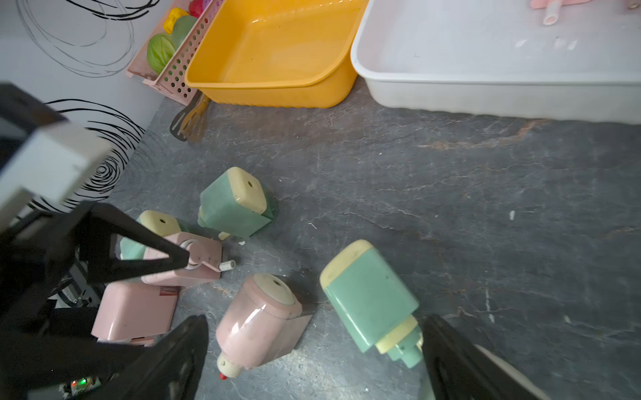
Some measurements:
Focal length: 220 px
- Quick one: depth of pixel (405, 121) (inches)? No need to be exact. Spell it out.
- eleven inches
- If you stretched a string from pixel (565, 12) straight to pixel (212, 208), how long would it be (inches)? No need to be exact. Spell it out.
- seventeen inches
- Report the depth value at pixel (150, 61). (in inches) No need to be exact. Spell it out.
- twenty-two inches
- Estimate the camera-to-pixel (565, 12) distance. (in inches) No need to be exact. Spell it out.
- ten inches
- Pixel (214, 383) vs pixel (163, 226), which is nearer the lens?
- pixel (214, 383)
